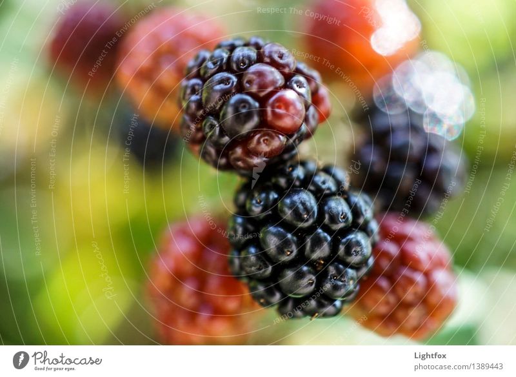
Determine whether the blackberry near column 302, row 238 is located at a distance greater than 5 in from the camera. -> Nope
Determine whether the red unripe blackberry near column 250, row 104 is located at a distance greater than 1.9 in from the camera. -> Yep
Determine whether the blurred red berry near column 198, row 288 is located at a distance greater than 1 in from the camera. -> Yep
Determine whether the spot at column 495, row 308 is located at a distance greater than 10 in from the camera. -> Nope
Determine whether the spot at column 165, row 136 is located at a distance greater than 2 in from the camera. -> Yep
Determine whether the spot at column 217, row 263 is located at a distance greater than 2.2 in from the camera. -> Yep
